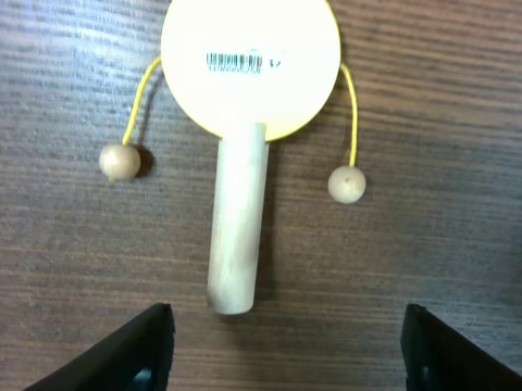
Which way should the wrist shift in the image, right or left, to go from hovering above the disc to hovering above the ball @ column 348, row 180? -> Right
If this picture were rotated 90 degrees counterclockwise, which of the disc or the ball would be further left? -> The disc
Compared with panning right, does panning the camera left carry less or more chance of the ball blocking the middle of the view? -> Less
